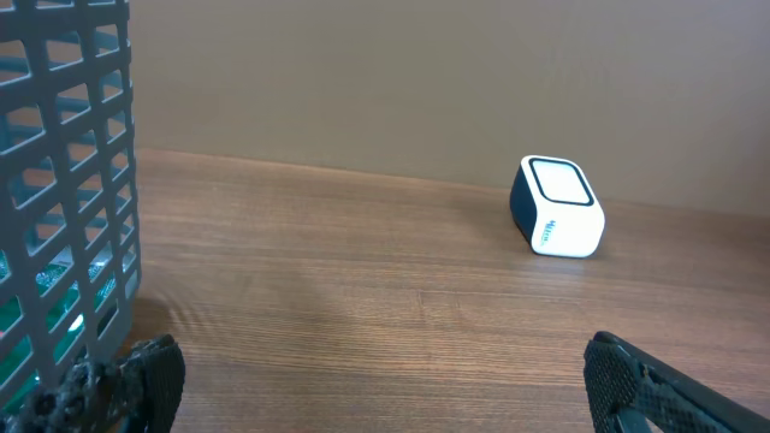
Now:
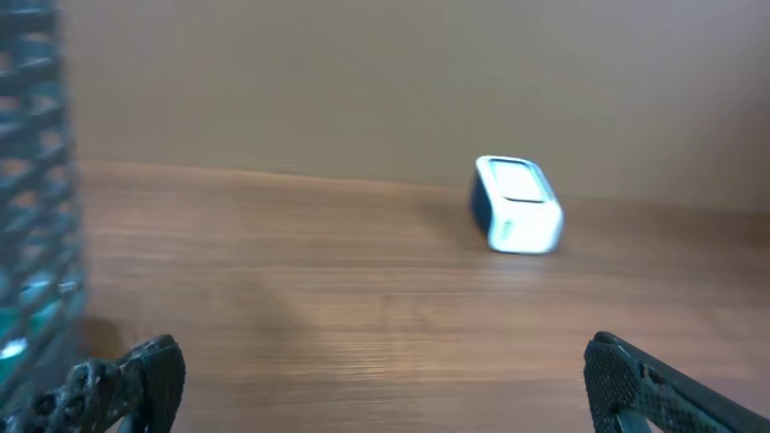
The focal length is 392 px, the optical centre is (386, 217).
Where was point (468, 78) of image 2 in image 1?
[513, 75]
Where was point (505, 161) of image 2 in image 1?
[550, 161]
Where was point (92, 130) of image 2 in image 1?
[145, 121]
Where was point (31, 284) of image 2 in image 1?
[94, 263]
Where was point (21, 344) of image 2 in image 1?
[81, 319]
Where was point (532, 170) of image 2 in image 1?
[576, 171]
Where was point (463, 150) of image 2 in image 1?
[505, 149]
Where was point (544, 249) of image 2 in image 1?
[586, 253]
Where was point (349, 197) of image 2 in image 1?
[387, 193]
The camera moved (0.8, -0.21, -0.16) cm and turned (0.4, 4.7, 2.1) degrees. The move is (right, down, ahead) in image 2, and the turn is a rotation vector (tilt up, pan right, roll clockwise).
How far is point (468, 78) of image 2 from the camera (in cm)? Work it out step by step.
Match in image 1: (513, 75)
Lens distortion: small
With the camera's turn undone = (513, 75) rotated by (-0.4, -4.7, -2.1) degrees = (473, 77)
Shift in x = 473 - 468 = 5 px, too small to triangulate
Depth by eye ≈ 57.9 cm
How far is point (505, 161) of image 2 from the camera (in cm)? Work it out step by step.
Match in image 1: (550, 161)
Lens distortion: small
With the camera's turn undone = (550, 161) rotated by (-0.4, -4.7, -2.1) degrees = (511, 160)
Shift in x = 511 - 505 = 6 px, too small to triangulate
Depth by eye ≈ 54.1 cm
